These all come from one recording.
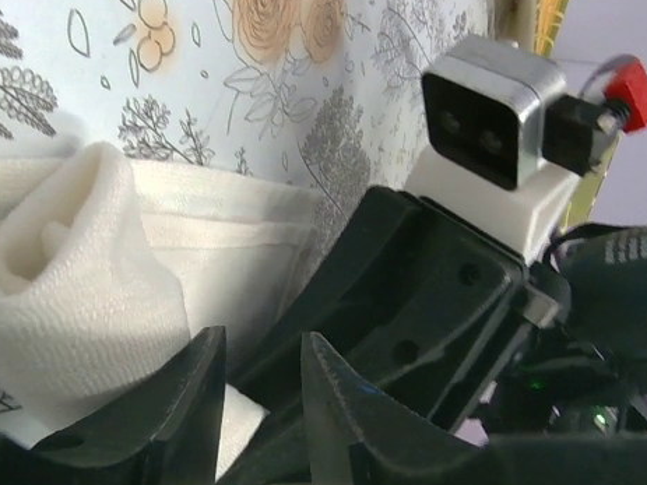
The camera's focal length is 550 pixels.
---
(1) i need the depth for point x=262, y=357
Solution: I'd say 0.195 meters.
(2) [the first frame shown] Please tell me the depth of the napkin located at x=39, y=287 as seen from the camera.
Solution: About 0.092 meters.
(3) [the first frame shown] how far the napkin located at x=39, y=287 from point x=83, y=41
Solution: Approximately 0.053 meters.
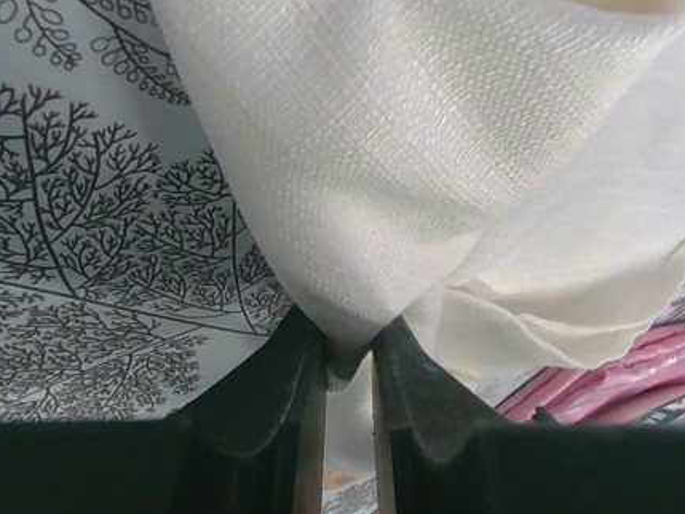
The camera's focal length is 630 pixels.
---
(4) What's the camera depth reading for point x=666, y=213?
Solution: About 0.213 meters.
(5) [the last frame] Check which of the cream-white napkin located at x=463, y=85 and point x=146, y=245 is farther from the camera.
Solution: That would be point x=146, y=245.
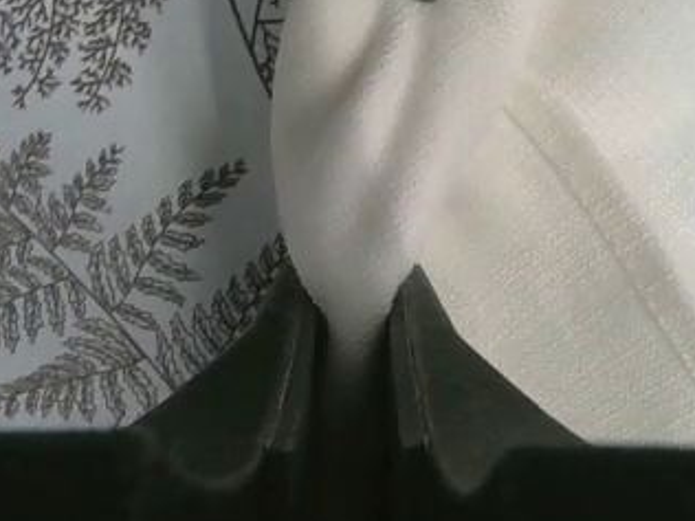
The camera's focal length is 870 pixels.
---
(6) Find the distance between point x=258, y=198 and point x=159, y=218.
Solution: ~0.017 meters
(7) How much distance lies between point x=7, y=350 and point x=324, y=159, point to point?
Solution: 0.067 meters
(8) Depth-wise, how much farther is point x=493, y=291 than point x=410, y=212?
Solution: It's 0.025 meters deeper.
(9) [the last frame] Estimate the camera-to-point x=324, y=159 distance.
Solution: Looks like 0.130 meters.
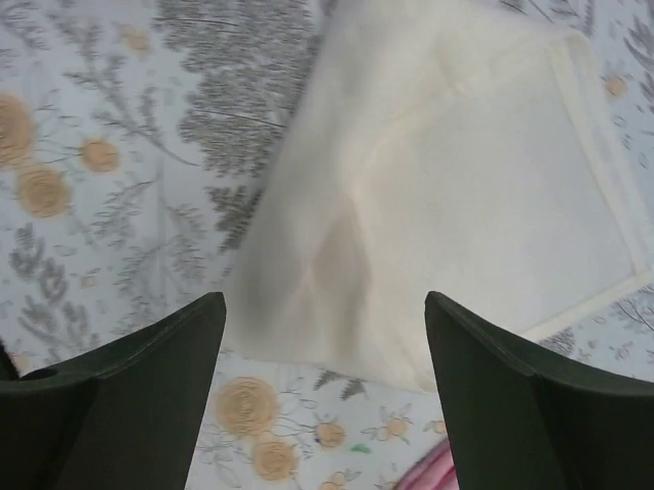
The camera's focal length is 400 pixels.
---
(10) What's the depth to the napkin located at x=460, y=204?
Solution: The depth is 0.248 meters.
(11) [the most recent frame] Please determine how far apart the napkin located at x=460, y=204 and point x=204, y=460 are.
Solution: Estimated: 0.229 meters.
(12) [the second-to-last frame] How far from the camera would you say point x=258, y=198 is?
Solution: About 0.151 meters from the camera.
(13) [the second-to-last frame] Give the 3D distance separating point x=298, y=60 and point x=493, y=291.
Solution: Approximately 0.056 meters.
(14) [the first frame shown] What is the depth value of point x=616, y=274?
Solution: The depth is 0.239 meters.
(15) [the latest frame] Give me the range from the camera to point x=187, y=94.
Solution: Estimated at 0.229 meters.
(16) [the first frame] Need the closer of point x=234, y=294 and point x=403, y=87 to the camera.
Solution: It looks like point x=234, y=294 is nearer.
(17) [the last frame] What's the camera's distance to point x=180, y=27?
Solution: It's about 0.225 meters away.
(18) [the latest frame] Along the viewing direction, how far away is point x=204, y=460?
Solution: Point x=204, y=460 sits about 0.254 meters away.
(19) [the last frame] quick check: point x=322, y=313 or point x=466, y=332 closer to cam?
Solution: Closer: point x=466, y=332
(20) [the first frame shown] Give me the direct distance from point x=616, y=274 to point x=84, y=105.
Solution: Somewhere around 0.217 meters.
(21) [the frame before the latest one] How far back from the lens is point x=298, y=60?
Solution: 0.130 meters.
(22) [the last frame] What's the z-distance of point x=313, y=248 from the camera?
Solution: Somewhere near 0.241 meters.
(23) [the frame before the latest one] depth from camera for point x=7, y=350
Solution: Around 0.152 meters.
